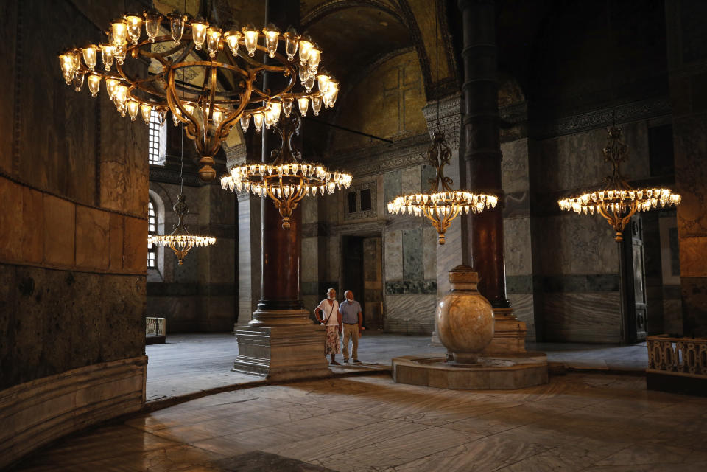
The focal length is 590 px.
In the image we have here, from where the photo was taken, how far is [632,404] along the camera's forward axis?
21.5ft

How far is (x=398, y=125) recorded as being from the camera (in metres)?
18.1

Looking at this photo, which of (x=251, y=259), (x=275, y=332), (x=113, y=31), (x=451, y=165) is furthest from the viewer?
(x=251, y=259)

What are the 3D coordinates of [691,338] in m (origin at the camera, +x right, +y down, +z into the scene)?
(4.40, 1.33, 7.68)

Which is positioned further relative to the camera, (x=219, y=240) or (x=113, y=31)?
(x=219, y=240)

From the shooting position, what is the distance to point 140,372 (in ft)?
20.6

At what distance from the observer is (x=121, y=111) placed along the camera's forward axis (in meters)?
5.62

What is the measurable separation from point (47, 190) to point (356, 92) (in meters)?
15.4

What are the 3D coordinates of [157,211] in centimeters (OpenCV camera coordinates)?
(-662, -83, 1992)

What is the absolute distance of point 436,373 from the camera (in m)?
7.74

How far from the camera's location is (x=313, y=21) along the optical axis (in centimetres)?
1598

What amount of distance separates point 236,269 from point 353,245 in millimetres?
4220

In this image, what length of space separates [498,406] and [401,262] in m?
11.4

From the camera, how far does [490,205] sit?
10742mm

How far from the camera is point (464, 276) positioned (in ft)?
26.3

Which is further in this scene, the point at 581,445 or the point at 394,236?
the point at 394,236

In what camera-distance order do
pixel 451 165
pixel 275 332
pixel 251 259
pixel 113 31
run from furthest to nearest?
1. pixel 251 259
2. pixel 451 165
3. pixel 275 332
4. pixel 113 31

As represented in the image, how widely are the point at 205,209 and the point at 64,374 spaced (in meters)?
15.5

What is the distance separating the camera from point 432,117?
45.7 feet

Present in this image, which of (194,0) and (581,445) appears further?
(194,0)

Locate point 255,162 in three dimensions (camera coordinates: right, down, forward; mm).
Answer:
(-1489, -1110, 8945)

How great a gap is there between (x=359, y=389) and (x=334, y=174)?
3602 millimetres

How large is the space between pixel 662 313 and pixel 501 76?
797 centimetres
